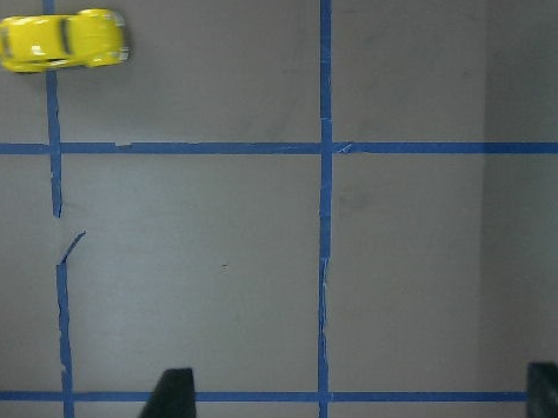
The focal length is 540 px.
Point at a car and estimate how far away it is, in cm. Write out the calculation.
Position in the image: (27, 44)
Opposite edges: (55, 14), (60, 67)
Size in the image = sqrt((60 - 55)^2 + (67 - 14)^2) = 53 px
Physical size: about 4.3 cm
Distance from the camera = focal length * physical size / size in the image = 540 * 4.3 / 53 = 43.8 cm
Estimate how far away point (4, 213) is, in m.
0.50
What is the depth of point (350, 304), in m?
0.51
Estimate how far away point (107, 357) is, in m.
0.52
